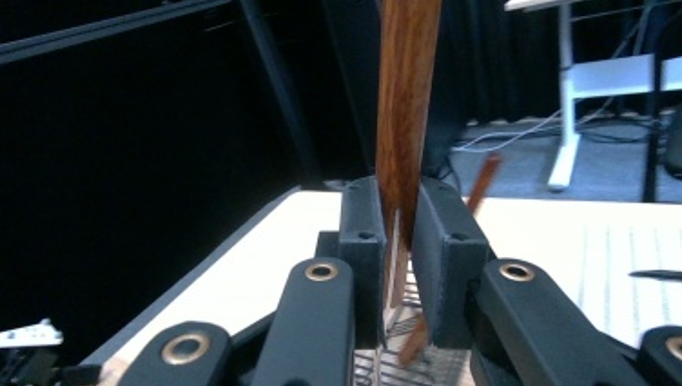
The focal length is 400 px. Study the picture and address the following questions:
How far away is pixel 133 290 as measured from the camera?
41.38 inches

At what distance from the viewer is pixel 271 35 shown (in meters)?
1.321

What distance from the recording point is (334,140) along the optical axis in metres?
1.509

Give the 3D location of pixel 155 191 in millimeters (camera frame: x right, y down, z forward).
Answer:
(-508, -5, 1097)

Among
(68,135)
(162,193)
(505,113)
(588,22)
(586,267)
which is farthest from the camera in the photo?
(505,113)

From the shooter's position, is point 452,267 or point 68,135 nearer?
point 452,267

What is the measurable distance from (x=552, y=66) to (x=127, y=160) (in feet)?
6.514

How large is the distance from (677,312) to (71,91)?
1.156m

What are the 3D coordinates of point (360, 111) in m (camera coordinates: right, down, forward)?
(0.070, -0.295, 1.426)

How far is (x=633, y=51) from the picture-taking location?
5.549 feet

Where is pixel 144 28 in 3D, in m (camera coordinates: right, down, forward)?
(-0.527, -0.443, 1.073)

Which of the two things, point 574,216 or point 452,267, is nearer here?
point 452,267

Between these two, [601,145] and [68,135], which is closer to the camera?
[68,135]

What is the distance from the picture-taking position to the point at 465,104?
2.293 metres

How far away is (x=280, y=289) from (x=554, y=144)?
1.822 metres

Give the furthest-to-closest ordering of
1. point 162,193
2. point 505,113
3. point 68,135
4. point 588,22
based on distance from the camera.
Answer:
point 505,113, point 588,22, point 162,193, point 68,135

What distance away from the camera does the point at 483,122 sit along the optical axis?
231.9 centimetres

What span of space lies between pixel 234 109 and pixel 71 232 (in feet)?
1.967

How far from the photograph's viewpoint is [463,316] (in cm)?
7.8

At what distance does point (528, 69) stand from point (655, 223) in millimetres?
1868

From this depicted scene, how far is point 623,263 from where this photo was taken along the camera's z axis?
1.320 ft

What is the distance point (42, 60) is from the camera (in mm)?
896

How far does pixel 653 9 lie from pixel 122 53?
197.7cm
